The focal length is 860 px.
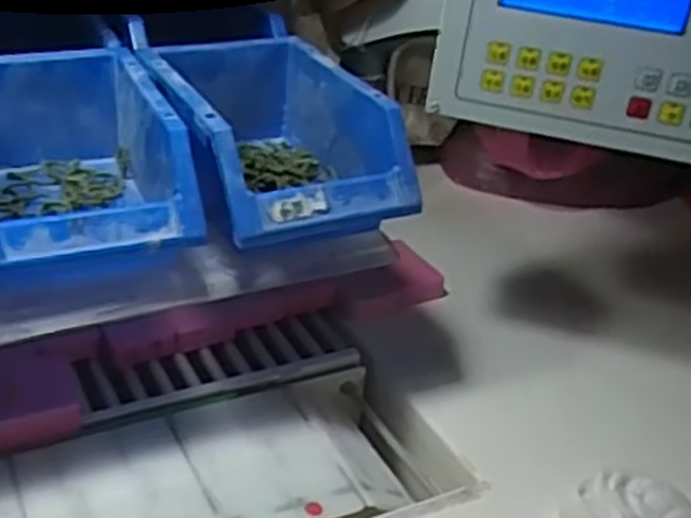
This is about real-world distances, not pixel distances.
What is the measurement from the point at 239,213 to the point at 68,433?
0.174 m

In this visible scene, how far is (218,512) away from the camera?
471 millimetres

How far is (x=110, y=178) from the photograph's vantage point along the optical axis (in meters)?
0.569

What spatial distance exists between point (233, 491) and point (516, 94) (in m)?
0.291

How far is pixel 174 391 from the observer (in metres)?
0.566

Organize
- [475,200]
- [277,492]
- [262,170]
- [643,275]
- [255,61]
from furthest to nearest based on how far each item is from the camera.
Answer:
1. [475,200]
2. [643,275]
3. [255,61]
4. [262,170]
5. [277,492]

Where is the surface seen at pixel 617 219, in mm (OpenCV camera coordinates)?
(256, -38, 830)

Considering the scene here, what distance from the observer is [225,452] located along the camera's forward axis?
513 millimetres

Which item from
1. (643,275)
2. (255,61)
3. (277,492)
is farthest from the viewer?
(643,275)

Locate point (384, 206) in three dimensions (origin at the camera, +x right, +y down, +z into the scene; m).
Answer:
(0.023, -0.032, 0.518)

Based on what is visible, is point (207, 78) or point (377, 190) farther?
point (207, 78)

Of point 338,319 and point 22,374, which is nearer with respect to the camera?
point 22,374

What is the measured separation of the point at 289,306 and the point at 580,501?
0.839 ft

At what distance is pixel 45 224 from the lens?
44.2cm

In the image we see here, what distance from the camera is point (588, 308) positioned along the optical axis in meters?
0.711

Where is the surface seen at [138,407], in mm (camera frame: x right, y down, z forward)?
(-132, 95, 545)

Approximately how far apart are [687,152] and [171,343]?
352 mm

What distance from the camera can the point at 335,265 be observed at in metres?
0.527

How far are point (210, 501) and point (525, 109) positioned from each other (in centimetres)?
30.1

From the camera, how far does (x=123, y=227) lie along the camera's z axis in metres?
0.458

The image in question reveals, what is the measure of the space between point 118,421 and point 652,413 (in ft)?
1.216

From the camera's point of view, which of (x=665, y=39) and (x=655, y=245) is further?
(x=655, y=245)

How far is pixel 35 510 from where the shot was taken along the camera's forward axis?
460mm
